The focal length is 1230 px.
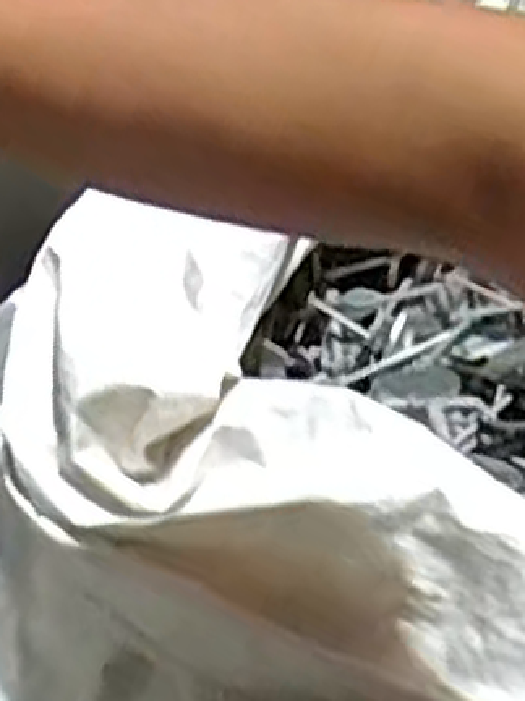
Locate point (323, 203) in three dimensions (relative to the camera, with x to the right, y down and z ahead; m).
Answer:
(0.017, -0.041, 0.340)

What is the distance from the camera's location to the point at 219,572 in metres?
0.55

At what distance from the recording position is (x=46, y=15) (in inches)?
12.83

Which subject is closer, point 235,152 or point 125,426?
point 235,152

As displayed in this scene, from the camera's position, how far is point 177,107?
32.5 centimetres

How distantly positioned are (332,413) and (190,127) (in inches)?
9.73

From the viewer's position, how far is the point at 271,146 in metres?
0.33

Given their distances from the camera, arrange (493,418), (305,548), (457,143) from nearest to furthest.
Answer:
(457,143) < (305,548) < (493,418)

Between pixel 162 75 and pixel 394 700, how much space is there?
281mm

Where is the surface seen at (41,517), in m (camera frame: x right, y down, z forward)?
(-0.102, 0.076, 0.572)

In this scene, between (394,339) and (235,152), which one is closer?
(235,152)

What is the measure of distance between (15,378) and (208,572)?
0.456 ft

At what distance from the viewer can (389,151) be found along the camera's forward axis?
0.32 metres

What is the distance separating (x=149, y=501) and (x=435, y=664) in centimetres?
14.7

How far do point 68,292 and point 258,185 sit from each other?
0.908ft

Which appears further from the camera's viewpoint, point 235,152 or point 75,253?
point 75,253

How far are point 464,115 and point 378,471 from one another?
271mm

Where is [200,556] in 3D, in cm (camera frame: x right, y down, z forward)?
(-2.8, 9.0, 55.4)

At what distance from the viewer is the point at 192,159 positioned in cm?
34.0

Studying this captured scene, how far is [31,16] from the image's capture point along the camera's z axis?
32.7cm

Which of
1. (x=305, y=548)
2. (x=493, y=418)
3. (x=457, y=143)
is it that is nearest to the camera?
(x=457, y=143)

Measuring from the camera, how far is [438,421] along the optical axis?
2.256ft

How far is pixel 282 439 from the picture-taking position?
1.848 feet
